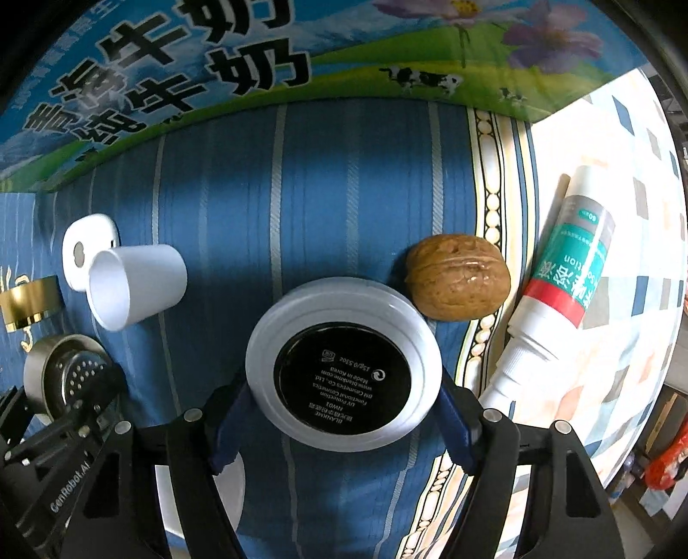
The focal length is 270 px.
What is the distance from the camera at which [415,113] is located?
4.26 inches

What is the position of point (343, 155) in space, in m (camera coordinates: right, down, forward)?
(0.001, -0.065, 0.113)

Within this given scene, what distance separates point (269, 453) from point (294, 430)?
0.076m

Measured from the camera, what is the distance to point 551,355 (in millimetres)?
105

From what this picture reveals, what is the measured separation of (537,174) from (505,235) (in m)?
0.047

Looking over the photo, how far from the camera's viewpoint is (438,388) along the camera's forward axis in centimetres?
8.8

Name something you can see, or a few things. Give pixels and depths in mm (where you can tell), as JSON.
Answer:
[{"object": "walnut", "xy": [458, 277], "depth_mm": 103}, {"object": "teal label", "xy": [559, 280], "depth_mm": 101}, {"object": "patterned sheet", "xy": [637, 301]}, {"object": "round white compact", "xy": [344, 366], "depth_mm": 89}]

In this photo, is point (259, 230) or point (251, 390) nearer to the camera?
point (251, 390)

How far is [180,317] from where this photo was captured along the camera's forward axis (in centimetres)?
12.9

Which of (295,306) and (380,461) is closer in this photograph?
(295,306)

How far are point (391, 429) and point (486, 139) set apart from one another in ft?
0.489

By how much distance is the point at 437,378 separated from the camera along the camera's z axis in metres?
0.087

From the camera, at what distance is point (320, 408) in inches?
3.64

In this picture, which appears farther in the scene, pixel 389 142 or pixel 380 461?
pixel 380 461

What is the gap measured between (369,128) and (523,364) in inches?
5.63

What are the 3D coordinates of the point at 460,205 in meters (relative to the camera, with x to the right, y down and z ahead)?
(0.059, -0.043, 0.118)

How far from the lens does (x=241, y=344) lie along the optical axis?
131mm

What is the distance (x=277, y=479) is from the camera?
151 mm
